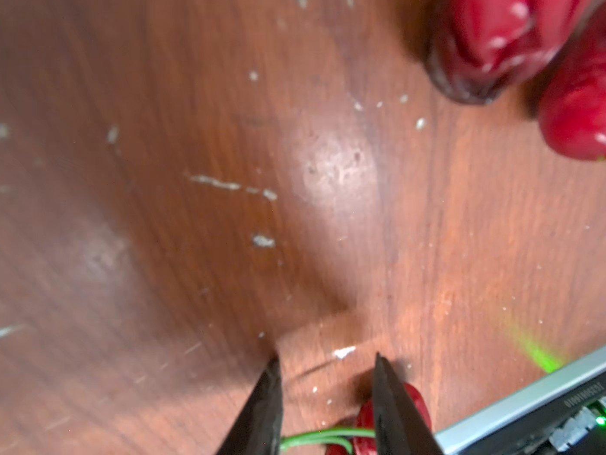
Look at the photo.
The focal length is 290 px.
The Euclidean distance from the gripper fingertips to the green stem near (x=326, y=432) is five centimetres.
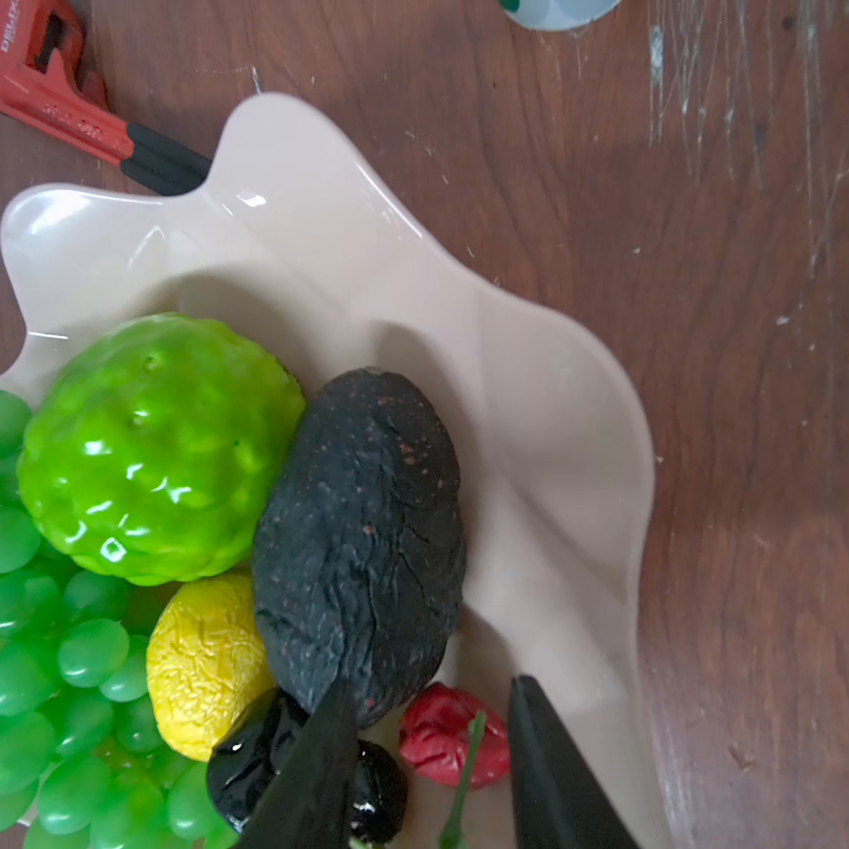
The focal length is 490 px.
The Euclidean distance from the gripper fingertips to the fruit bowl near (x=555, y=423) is six centimetres.
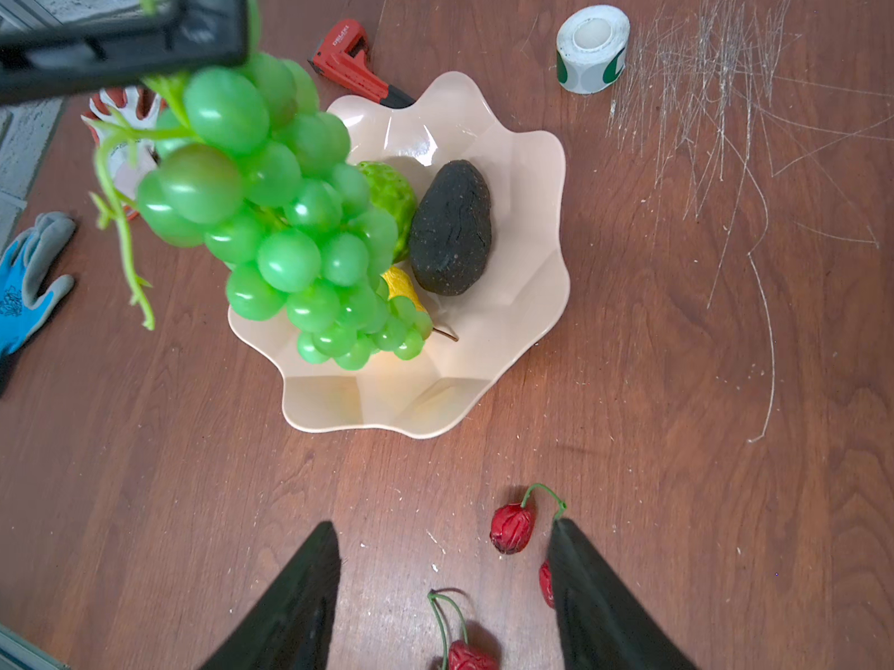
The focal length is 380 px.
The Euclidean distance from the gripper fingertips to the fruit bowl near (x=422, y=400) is sixteen centimetres.
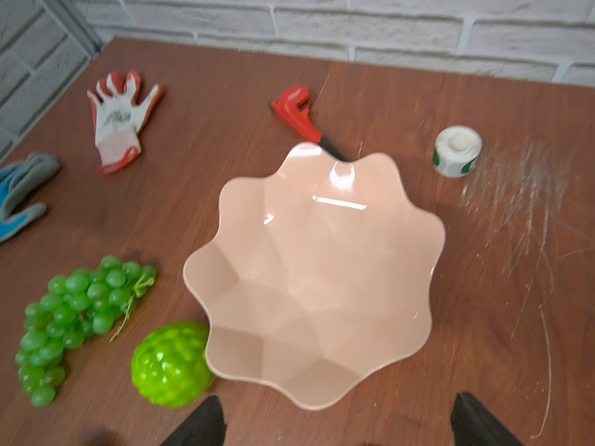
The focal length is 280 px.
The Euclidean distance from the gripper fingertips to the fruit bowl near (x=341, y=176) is twenty-eight centimetres.
